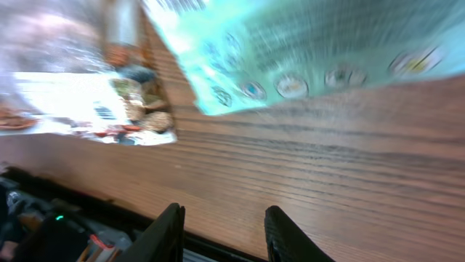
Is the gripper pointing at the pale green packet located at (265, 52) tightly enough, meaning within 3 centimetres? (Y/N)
N.
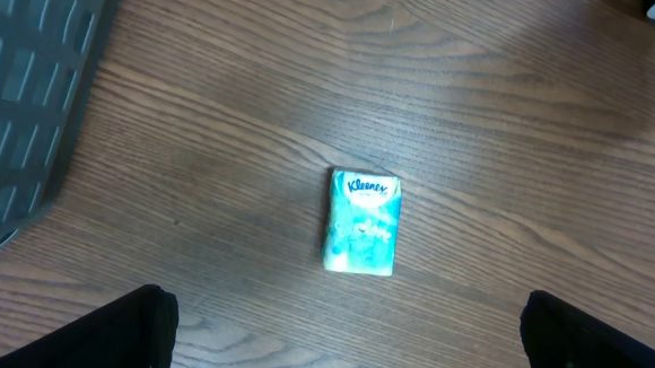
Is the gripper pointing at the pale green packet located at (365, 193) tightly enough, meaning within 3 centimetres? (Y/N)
N.
